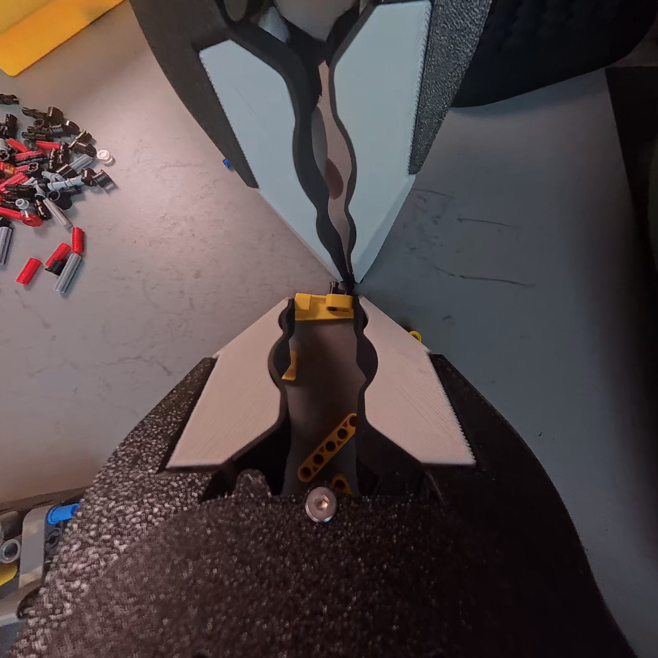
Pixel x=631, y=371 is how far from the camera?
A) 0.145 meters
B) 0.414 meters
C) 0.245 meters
A) 0.145 meters
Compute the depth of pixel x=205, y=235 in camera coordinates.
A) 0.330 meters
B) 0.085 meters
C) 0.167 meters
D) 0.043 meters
C) 0.167 meters
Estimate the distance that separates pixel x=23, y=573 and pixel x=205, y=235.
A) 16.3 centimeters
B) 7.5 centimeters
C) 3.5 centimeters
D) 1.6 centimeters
A) 16.3 centimeters
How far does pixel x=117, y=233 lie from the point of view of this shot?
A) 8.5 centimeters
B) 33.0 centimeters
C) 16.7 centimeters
C) 16.7 centimeters
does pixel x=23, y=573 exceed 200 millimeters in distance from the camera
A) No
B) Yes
A) No
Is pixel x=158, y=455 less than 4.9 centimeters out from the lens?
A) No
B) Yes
A) No
